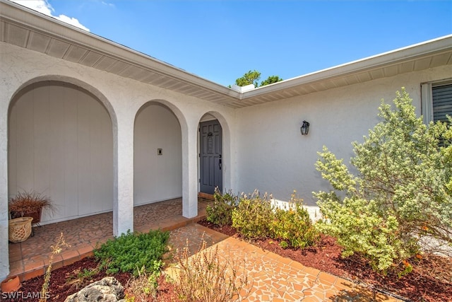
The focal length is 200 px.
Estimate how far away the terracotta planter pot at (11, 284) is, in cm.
268.8
